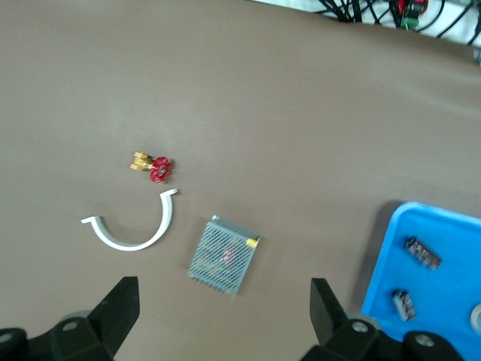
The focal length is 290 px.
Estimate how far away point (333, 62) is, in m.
0.541
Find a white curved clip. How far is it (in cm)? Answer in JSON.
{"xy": [133, 247], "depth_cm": 57.2}
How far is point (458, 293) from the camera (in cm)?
54.0
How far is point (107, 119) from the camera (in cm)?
58.4
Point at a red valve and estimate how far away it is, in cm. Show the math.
Position in the image: (157, 168)
Endpoints: (154, 182), (166, 158)
Apparent span = sqrt((166 - 154)^2 + (182 - 158)^2) = 27 px
Physical span: about 5.1 cm
Distance from the camera = focal length * physical span / apparent span = 290 * 5.1 / 27 = 54.8 cm
